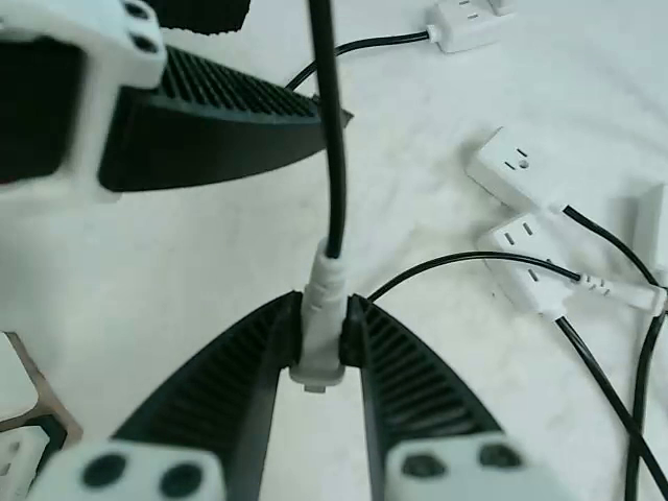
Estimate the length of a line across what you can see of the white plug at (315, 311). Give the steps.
Real size ≈ 1.2 cm
Endpoints: (300, 311), (345, 313)
Size in pixels = √((345 − 300)² + (313 − 311)²) = 45 px
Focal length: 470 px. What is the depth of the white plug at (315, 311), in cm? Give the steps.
Depth = focal length × real size ÷ size in pixels = 470 × 1.2 ÷ 45 = 12.5 cm
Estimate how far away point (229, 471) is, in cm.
7.6
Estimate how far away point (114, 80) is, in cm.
8.2
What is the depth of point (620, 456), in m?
0.234
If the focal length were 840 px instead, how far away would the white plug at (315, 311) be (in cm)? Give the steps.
Depth = focal length × real size ÷ size in pixels = 840 × 1.2 ÷ 45 = 22.4 cm
